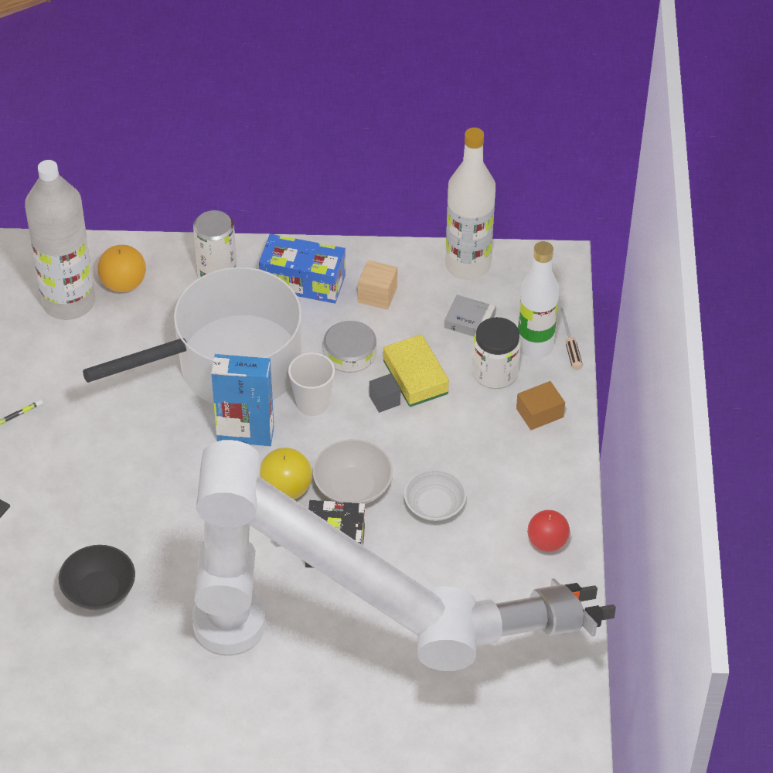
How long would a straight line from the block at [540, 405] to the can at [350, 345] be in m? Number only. 0.3
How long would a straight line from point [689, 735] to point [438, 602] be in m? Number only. 0.4
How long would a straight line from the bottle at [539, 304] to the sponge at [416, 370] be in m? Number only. 0.2
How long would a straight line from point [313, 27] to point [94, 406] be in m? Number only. 1.8
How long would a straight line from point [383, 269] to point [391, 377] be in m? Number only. 0.2
